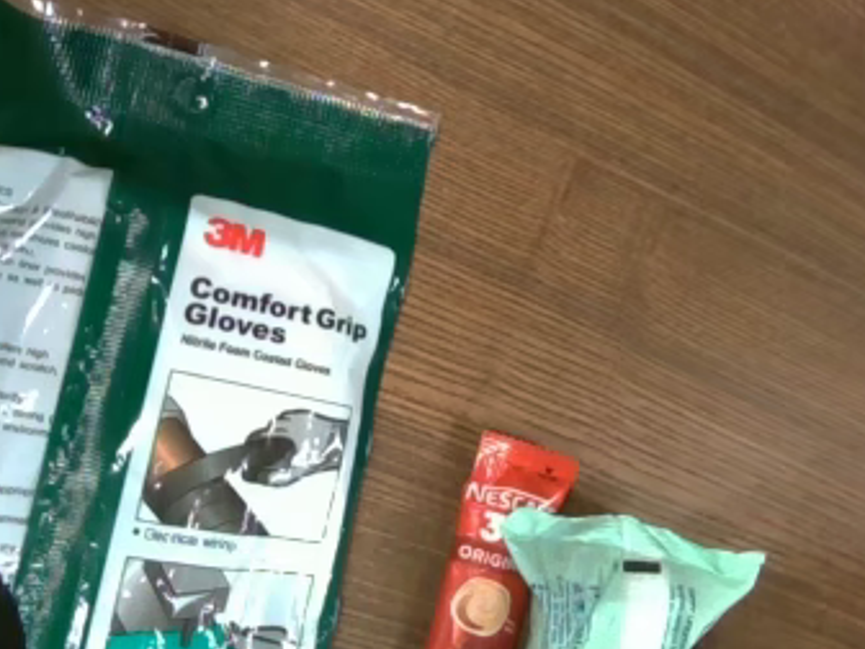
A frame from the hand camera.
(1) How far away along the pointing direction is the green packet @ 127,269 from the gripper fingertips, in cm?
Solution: Roughly 12.5 centimetres.
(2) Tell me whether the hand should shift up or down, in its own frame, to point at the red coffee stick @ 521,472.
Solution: Down.
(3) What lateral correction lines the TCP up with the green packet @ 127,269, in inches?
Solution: Left: 3.3 inches.
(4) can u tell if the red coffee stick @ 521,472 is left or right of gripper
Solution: Right.
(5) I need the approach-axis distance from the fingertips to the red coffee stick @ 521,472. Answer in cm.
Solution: Roughly 13.5 centimetres.
